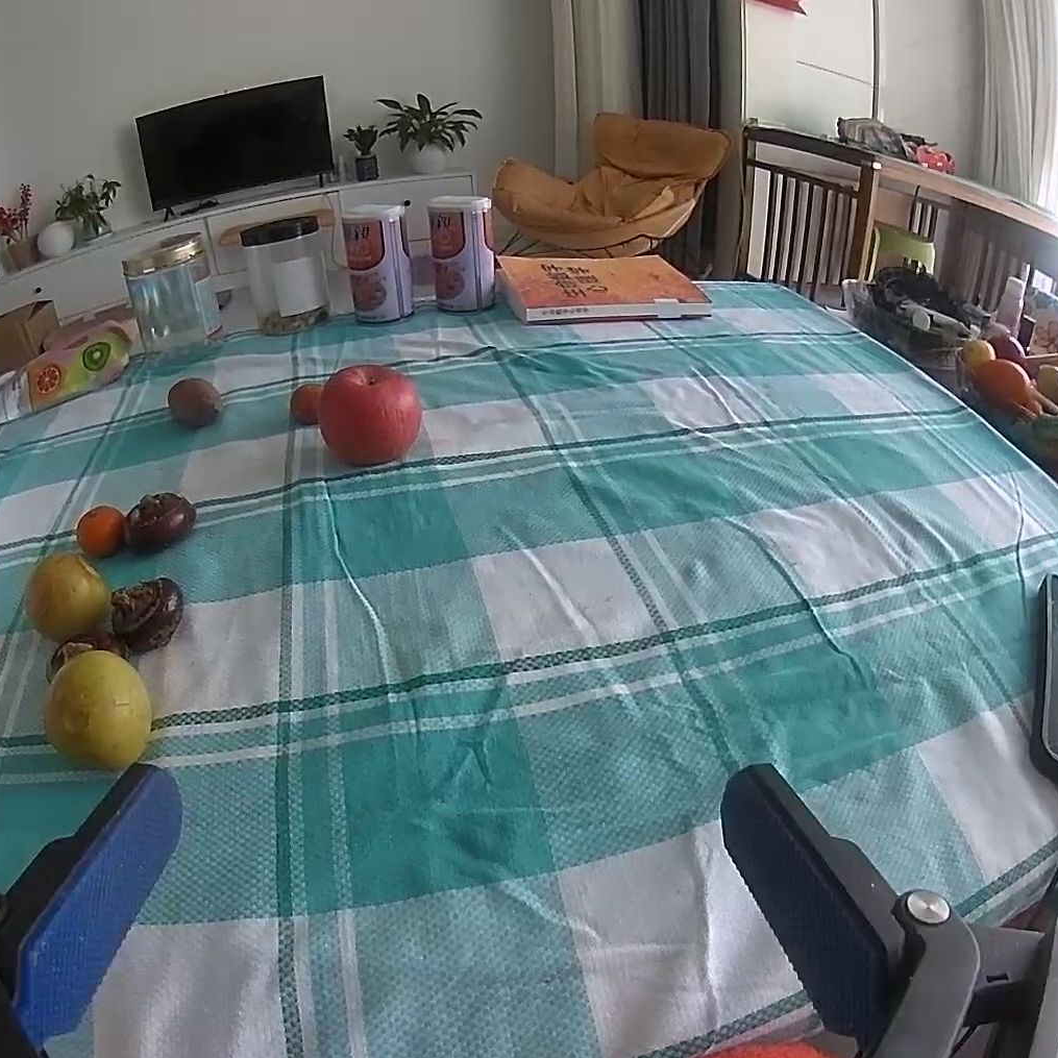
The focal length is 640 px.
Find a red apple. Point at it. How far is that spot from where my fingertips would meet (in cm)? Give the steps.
Where the fingertips would meet: at (452, 760), depth ≈ 12.9 cm
Red apple: at (371, 404), depth ≈ 38.3 cm
Ahead = object depth - fingertip depth = 38.3 - 12.9 = 25.4 cm
Right of the fingertips ≈ -4.8 cm
Down from the fingertips ≈ -14.6 cm
Straight-line distance = √(ahead² + right² + down²) = √(25.4² + (-4.8)² + (-14.6)²) = 29.7 cm
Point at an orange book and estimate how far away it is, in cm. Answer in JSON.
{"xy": [544, 287], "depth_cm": 60.8}
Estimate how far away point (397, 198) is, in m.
2.48
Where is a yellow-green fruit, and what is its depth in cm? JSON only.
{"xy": [99, 715], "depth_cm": 22.7}
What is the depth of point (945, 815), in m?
0.20
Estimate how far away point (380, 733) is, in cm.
25.8
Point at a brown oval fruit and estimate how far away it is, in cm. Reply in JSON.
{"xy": [197, 404], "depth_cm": 46.5}
